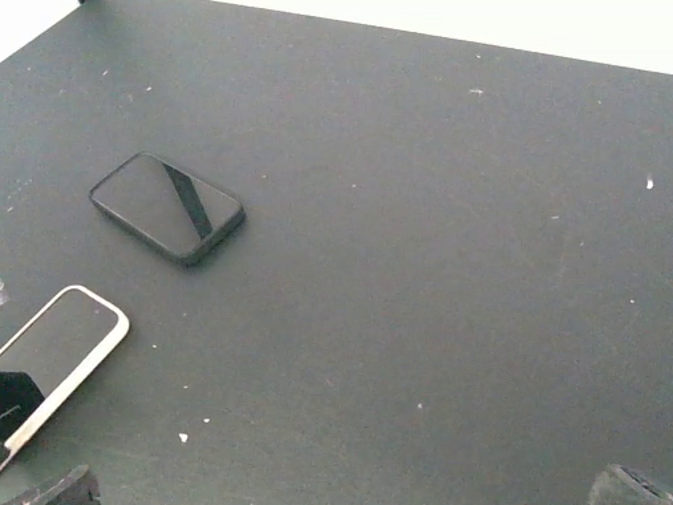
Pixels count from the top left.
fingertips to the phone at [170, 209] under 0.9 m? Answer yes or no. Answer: Yes
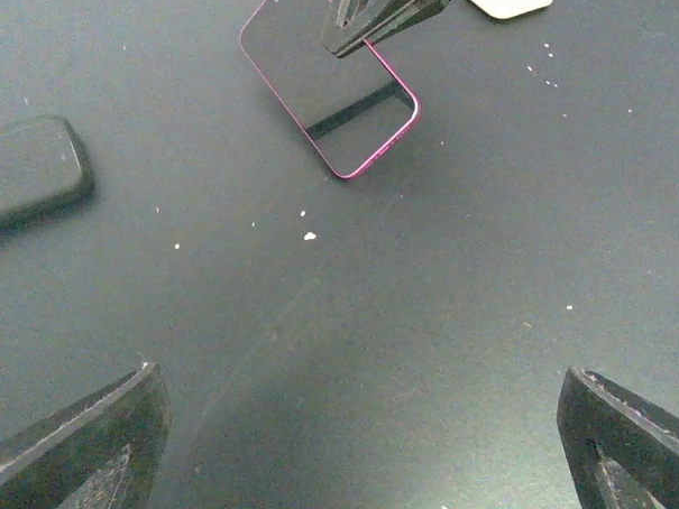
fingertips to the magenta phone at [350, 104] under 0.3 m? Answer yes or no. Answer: Yes
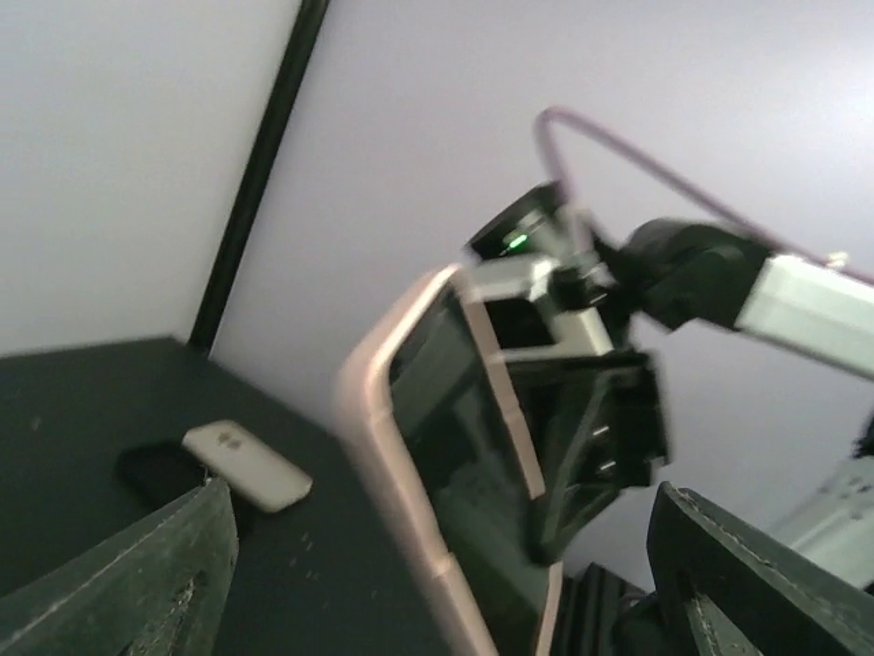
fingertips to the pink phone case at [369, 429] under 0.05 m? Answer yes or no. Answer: Yes
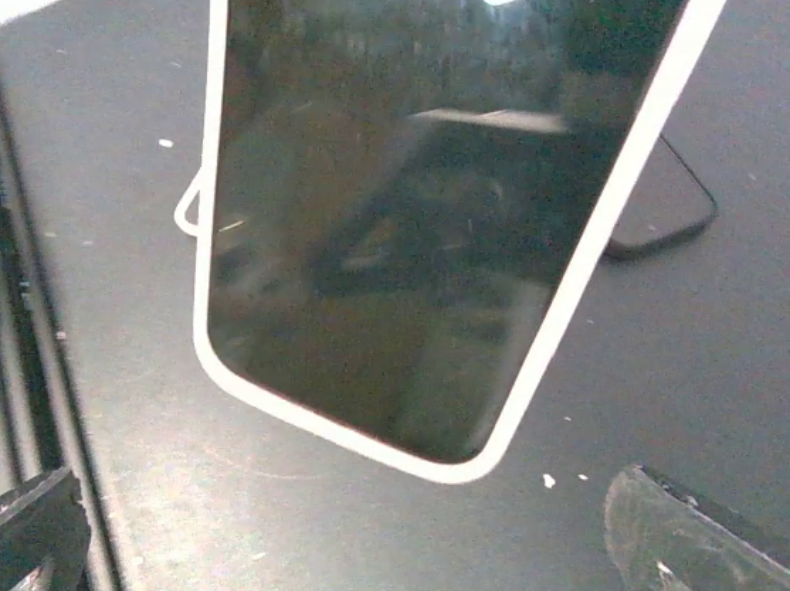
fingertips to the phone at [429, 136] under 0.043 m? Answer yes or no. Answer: No
